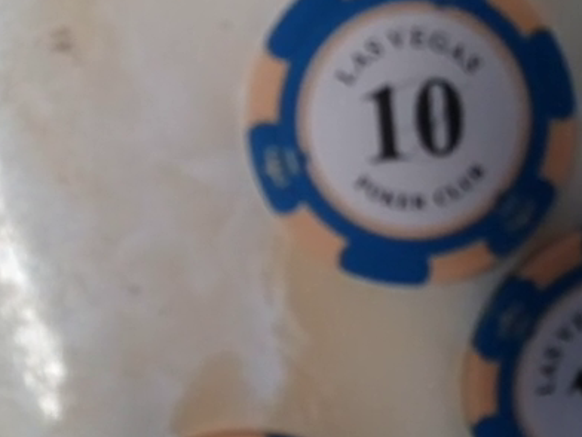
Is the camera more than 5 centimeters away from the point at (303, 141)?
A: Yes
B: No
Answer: A: Yes
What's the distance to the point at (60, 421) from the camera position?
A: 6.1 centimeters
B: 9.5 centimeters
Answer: B: 9.5 centimeters
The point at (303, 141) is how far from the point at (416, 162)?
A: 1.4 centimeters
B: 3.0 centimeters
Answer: A: 1.4 centimeters
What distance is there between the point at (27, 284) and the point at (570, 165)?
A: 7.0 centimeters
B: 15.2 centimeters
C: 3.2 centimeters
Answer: A: 7.0 centimeters
